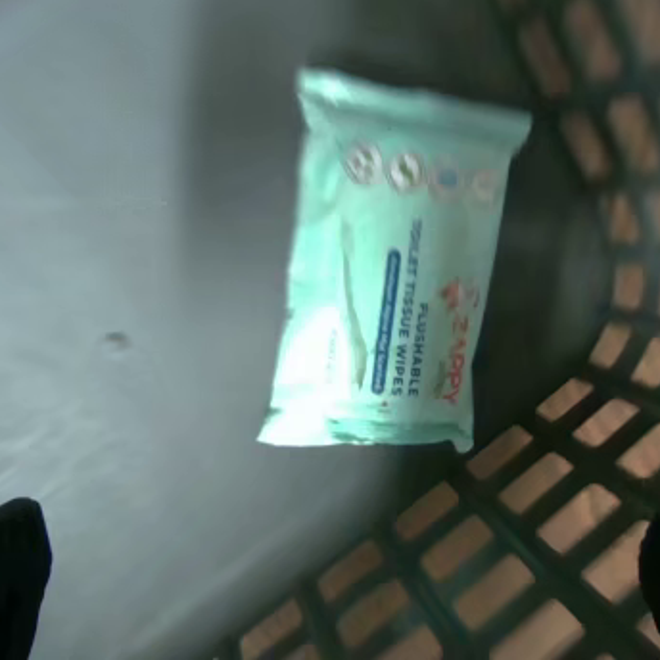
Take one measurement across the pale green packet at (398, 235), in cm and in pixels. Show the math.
Actual span ≈ 12.1 cm
Edge pixels: (377, 441), (414, 90)
Span in pixels = √((414 - 377)² + (441 - 90)²) = 353 px
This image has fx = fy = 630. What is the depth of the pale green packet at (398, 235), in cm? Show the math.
Depth = focal length × actual span / span in pixels = 630 × 12.1 / 353 = 21.6 cm
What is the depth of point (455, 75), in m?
0.22
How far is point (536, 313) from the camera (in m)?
0.25
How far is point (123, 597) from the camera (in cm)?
22.8
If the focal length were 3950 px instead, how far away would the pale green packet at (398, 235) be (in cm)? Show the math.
Depth = focal length × actual span / span in pixels = 3950 × 12.1 / 353 = 135.4 cm
